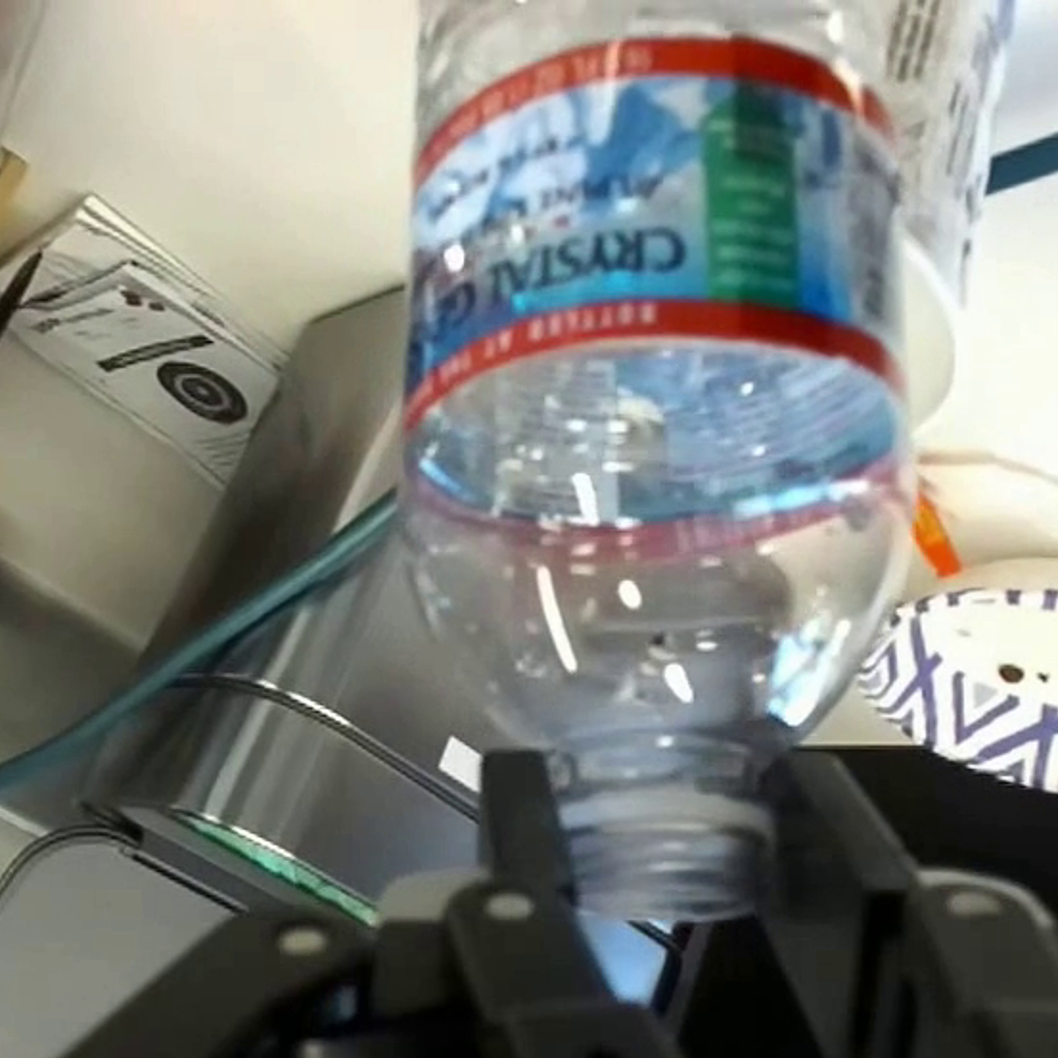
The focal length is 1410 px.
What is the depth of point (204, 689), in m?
0.47
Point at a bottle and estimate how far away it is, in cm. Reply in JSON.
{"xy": [656, 399], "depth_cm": 15.7}
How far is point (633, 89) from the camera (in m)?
0.16
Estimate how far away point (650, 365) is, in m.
0.16
